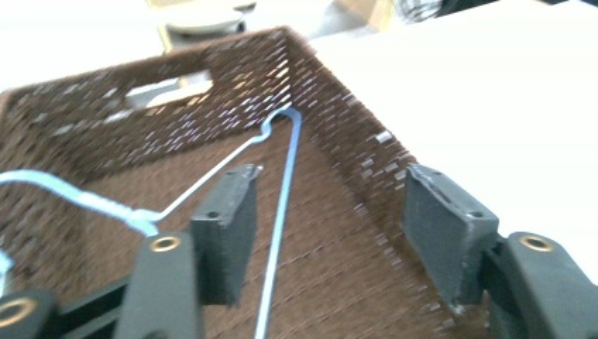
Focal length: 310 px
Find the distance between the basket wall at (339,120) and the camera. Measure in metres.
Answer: 0.275 m.
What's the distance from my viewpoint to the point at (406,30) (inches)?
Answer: 21.9 in.
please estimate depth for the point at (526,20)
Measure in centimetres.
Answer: 55.0 cm.
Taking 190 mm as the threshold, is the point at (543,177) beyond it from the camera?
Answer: Yep.
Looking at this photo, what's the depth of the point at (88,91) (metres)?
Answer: 0.277 m.
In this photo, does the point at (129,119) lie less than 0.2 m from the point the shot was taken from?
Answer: Nope.
